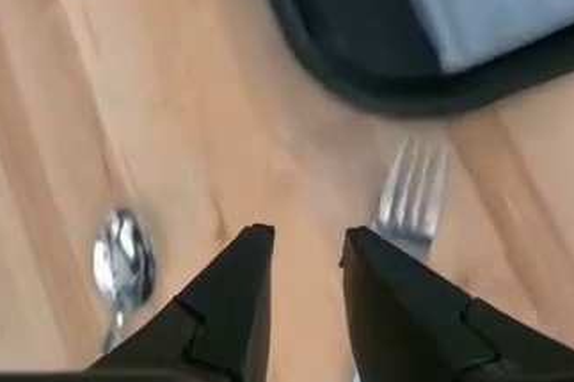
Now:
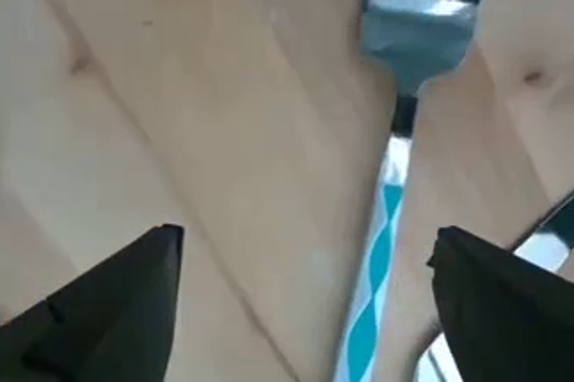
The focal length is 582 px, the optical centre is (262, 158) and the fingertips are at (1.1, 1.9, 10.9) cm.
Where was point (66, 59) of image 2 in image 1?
[213, 230]
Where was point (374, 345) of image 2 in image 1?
out of view
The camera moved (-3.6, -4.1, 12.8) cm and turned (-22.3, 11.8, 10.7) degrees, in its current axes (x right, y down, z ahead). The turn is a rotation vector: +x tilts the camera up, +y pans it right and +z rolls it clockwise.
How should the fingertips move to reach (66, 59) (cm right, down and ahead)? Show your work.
In image 1: (213, 230)
Lens distortion: small
Corrected for the turn = (213, 230) rotated by (22.3, -11.8, -10.7) degrees = (78, 19)
Disparity in y = 19 - 59 = -40 px
Pixels from centre = 19 - 158 = -139 px
Depth = (focal length * move down - pixels from centre * move ahead) / disparity = (582 * (-4.1) - (-139) * 12.8) / (-40) = (-2386.2 - (-1779.2)) / (-40) = -607 / (-40) = 15.2 cm
Right of the camera = (x - centre x) * depth / focal length = (66 - 262) * 15.2 / 582 = -5.1 cm
Down from the camera = (y - centre y) * depth / focal length = (59 - 158) * 15.2 / 582 = -2.6 cm
Offset = (right, down, depth) - fingertips = (-5.1, -2.6, 15.2) - (1.1, 1.9, 10.9) = (-6.2, -4.5, 4.3) cm
Between the fingers? no
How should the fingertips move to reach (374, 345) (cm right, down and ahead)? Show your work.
In image 1: out of view, so can't triangulate
Depth by eye ~ 17.8 cm
Right of the camera = (x - centre x) * depth / focal length = (374 - 262) * 17.8 / 582 = 3.4 cm
Down from the camera = (y - centre y) * depth / focal length = (345 - 158) * 17.8 / 582 = 5.7 cm
Offset = (right, down, depth) - fingertips = (3.4, 5.7, 17.8) - (1.1, 1.9, 10.9) = (2.3, 3.8, 6.9) cm
Between the fingers? no
